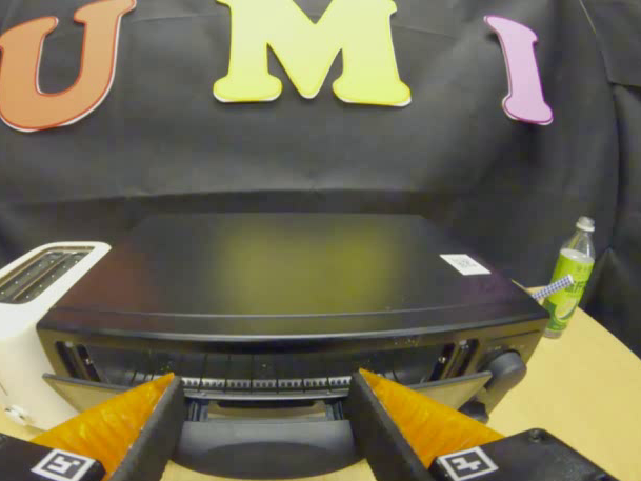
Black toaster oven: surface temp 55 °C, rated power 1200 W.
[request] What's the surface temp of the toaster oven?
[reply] The toaster oven's surface temp is 55 °C.
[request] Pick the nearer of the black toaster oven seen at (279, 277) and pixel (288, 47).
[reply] the black toaster oven seen at (279, 277)
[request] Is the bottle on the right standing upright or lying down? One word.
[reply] Upright
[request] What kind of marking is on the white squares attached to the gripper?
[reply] They carry black-and-white square fiducial-style patterns.
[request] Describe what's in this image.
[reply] A gripper with orange fingers is in front of a black toaster oven with its door open, with a white toaster on the left, a green-labelled bottle on the right, and colored letters on a black backdrop behind.
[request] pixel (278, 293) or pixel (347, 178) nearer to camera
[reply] pixel (278, 293)
